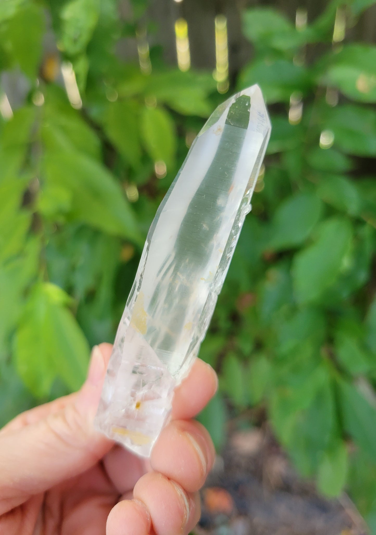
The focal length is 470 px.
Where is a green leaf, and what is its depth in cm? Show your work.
Position in the image: (50, 343)
Edge pixels: (45, 283), (47, 394)
Size in pixels = √((47 − 45)² + (394 − 283)²) = 111 px
Physical size ≈ 7.0 cm
Depth = focal length × physical size ÷ size in pixels = 470 × 7.0 ÷ 111 = 29.6 cm
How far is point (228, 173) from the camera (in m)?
0.212
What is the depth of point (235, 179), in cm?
21.2
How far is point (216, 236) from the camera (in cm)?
21.5
